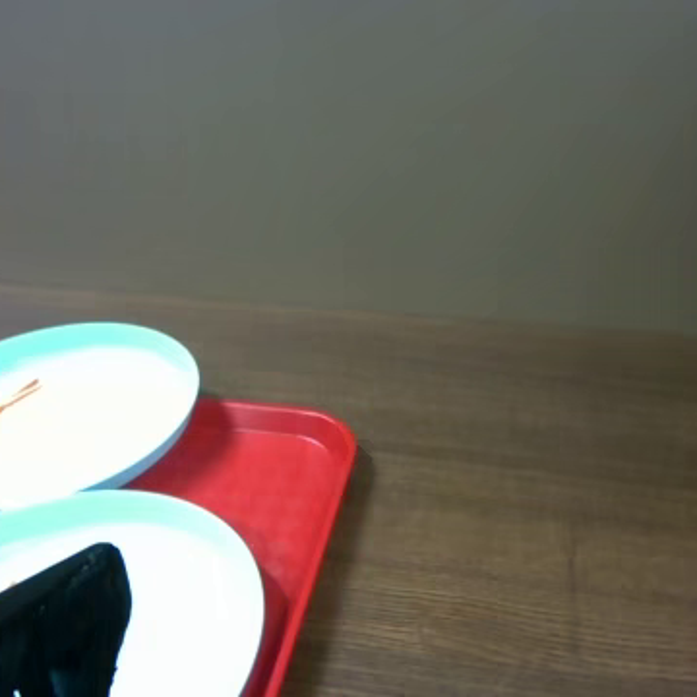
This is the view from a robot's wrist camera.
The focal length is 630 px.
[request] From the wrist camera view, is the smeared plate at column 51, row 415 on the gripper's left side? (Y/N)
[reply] Y
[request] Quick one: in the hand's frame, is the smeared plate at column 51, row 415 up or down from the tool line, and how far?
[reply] It's 0.144 m down.
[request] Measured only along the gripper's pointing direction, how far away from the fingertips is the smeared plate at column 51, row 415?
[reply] 0.287 m or so.
